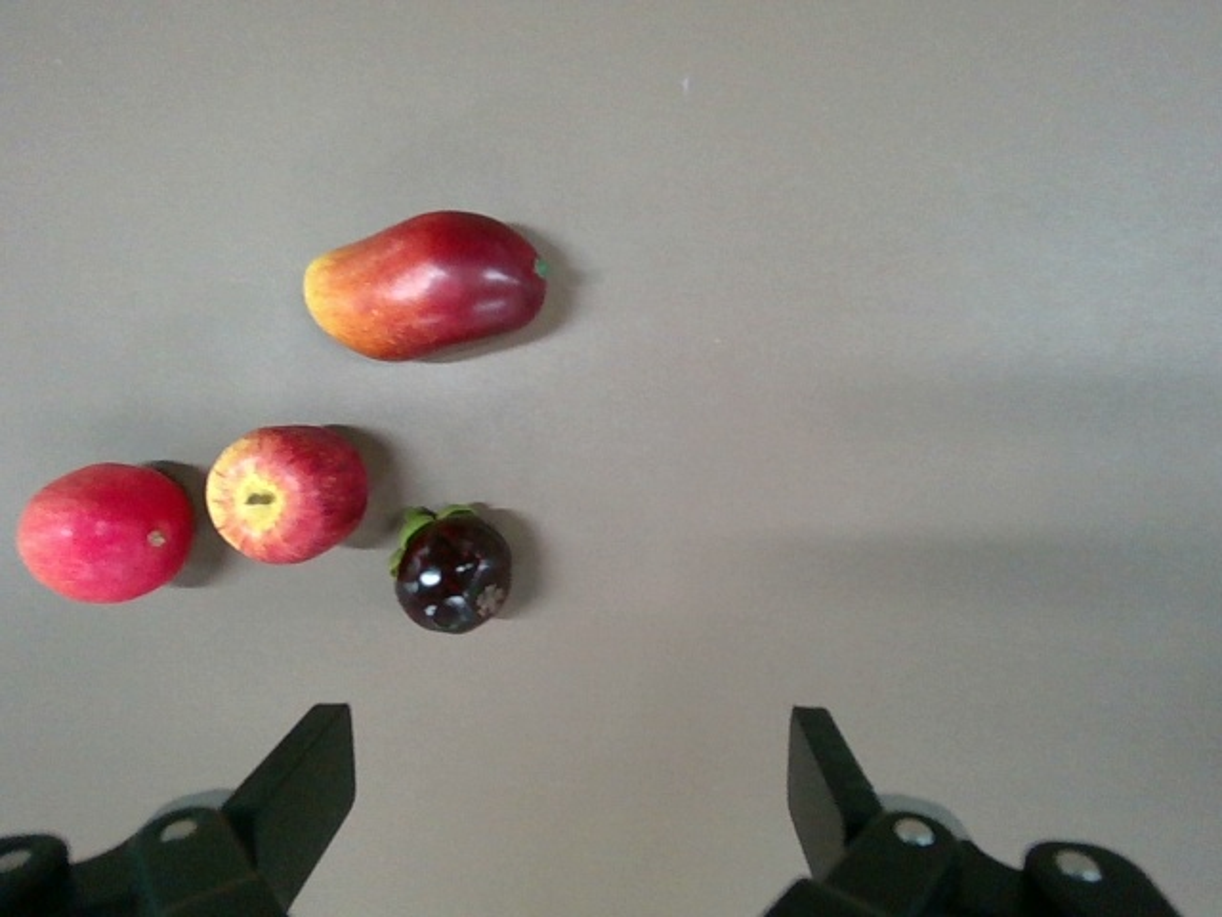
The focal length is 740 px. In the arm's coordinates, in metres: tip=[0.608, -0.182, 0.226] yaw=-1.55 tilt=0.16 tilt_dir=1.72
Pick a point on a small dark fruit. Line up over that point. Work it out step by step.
Small dark fruit: at (451, 574)
Going straight down, the gripper lands at: (668, 536)
Error right in the picture ≈ -0.101 m
Error up in the picture ≈ -0.011 m
Picture right, in the arm's axes = (cos(yaw), sin(yaw)) = (cos(-1.55), sin(-1.55)) = (0.021, -1.000)
Picture up, in the arm's axes = (-sin(yaw), cos(yaw)) = (1.000, 0.021)
Move = error right × picture right + error up × picture up = -0.101 × (0.021, -1.000) + (-0.011) × (1.000, 0.021) = (-0.013, 0.101) m
Goal = tip + move = (0.608, -0.182) + (-0.013, 0.101) = (0.595, -0.081) m
Distance to move = √((-0.013)² + 0.101²) = 0.102 m
Lined up before the move (within 0.02 m)? 0.102 ≥ 0.02, so no
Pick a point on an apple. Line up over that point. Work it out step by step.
Apple: at (287, 495)
Going straight down, the gripper lands at: (668, 536)
Error right in the picture ≈ -0.178 m
Error up in the picture ≈ 0.030 m
Picture right, in the arm's axes = (cos(yaw), sin(yaw)) = (cos(-1.55), sin(-1.55)) = (0.021, -1.000)
Picture up, in the arm's axes = (-sin(yaw), cos(yaw)) = (1.000, 0.021)
Move = error right × picture right + error up × picture up = -0.178 × (0.021, -1.000) + 0.030 × (1.000, 0.021) = (0.026, 0.179) m
Goal = tip + move = (0.608, -0.182) + (0.026, 0.179) = (0.634, -0.003) m
Distance to move = √(0.026² + 0.179²) = 0.181 m
Lined up before the move (within 0.02 m)? 0.181 ≥ 0.02, so no
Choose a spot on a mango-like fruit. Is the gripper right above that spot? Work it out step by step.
Mango-like fruit: at (424, 283)
Going straight down, the gripper lands at: (668, 536)
Error right in the picture ≈ -0.103 m
Error up in the picture ≈ 0.126 m
Picture right, in the arm's axes = (cos(yaw), sin(yaw)) = (cos(-1.55), sin(-1.55)) = (0.021, -1.000)
Picture up, in the arm's axes = (-sin(yaw), cos(yaw)) = (1.000, 0.021)
Move = error right × picture right + error up × picture up = -0.103 × (0.021, -1.000) + 0.126 × (1.000, 0.021) = (0.124, 0.106) m
Goal = tip + move = (0.608, -0.182) + (0.124, 0.106) = (0.732, -0.076) m
Distance to move = √(0.124² + 0.106²) = 0.163 m
Lined up (within 0.02 m)? 0.163 ≥ 0.02, so no
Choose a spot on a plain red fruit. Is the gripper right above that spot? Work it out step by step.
Plain red fruit: at (107, 530)
Going straight down, the gripper lands at: (668, 536)
Error right in the picture ≈ -0.281 m
Error up in the picture ≈ 0.010 m
Picture right, in the arm's axes = (cos(yaw), sin(yaw)) = (cos(-1.55), sin(-1.55)) = (0.021, -1.000)
Picture up, in the arm's axes = (-sin(yaw), cos(yaw)) = (1.000, 0.021)
Move = error right × picture right + error up × picture up = -0.281 × (0.021, -1.000) + 0.010 × (1.000, 0.021) = (0.004, 0.281) m
Goal = tip + move = (0.608, -0.182) + (0.004, 0.281) = (0.612, 0.099) m
Distance to move = √(0.004² + 0.281²) = 0.281 m
Lined up (within 0.02 m)? 0.281 ≥ 0.02, so no
